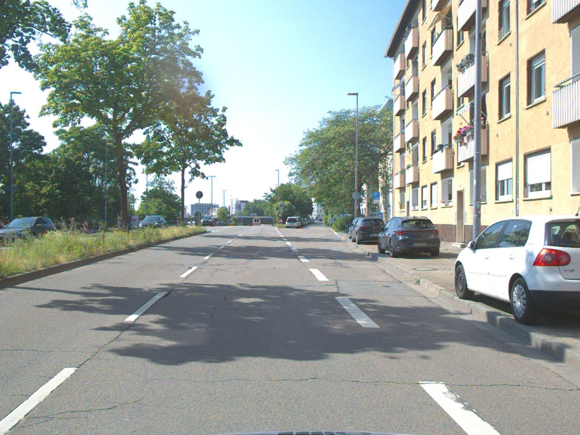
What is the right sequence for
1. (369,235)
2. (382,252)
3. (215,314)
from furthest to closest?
(369,235) → (382,252) → (215,314)

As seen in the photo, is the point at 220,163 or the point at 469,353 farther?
the point at 220,163

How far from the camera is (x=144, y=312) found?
29.5ft

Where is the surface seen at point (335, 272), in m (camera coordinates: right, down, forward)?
(1.27, 1.46, 16.33)

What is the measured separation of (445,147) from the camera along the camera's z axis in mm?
31153

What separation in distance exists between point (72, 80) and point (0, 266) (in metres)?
14.3

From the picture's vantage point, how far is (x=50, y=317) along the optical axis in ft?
27.6

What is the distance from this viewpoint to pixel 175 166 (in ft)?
143

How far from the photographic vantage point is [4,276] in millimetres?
12107

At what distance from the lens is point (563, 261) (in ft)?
25.4

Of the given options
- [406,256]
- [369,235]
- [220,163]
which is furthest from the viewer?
[220,163]

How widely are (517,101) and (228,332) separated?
15542 millimetres

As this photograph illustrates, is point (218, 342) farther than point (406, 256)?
No

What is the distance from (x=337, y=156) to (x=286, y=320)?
173ft

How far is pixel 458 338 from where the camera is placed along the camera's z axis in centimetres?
764

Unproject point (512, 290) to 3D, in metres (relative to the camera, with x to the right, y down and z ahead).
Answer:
(3.33, 1.04, 8.75)

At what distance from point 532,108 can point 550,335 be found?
1280 cm

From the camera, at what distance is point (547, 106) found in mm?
17317

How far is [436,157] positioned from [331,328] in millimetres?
24102

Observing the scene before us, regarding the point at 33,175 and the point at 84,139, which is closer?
the point at 33,175

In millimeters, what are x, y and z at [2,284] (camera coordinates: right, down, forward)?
(-5673, 1268, 11599)

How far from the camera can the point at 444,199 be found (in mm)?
31161

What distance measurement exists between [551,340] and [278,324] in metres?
3.56
